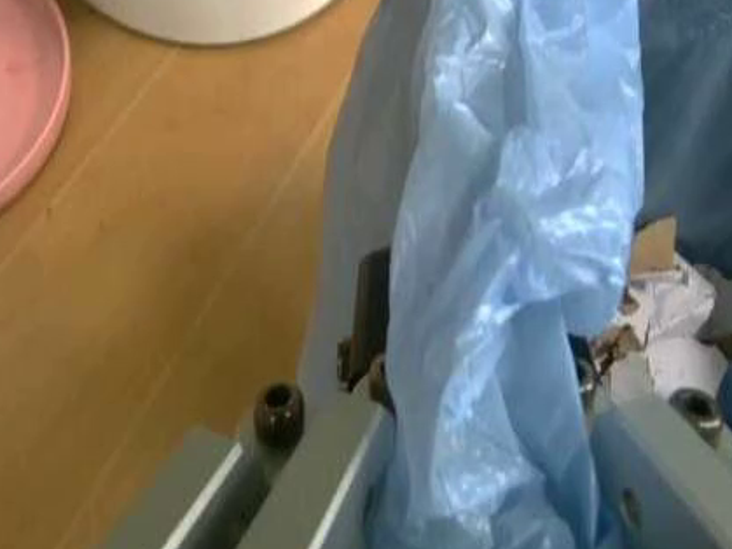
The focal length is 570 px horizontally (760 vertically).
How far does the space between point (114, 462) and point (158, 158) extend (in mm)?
192

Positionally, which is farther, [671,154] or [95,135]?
[95,135]

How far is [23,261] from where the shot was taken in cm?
45.7

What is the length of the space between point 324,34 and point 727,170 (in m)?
0.427

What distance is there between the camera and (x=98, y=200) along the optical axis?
0.479 meters

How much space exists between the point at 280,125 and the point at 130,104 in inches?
5.17

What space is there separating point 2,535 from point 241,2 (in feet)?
1.159

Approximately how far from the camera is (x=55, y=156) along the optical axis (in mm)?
488

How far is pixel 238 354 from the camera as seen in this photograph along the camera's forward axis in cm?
45.1

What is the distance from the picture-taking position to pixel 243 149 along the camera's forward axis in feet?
1.670

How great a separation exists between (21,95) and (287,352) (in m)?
0.278

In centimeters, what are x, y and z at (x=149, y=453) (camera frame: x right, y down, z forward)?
(-15.4, 9.6, 42.2)

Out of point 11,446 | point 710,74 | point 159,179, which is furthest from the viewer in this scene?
point 159,179

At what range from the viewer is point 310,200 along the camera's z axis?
50.0 centimetres

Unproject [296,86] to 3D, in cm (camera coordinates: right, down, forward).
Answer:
(-6.5, -13.3, 53.7)

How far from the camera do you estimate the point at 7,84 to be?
1.609 feet

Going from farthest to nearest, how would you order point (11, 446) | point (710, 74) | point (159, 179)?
point (159, 179), point (11, 446), point (710, 74)

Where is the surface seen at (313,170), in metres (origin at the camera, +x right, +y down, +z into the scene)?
(-0.046, -0.070, 0.509)

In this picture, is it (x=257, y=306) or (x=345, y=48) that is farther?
(x=345, y=48)

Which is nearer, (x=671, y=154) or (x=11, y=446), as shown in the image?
(x=671, y=154)

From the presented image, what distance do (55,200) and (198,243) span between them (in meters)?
0.118

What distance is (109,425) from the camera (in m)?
0.425

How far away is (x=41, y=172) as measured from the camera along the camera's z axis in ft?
1.583
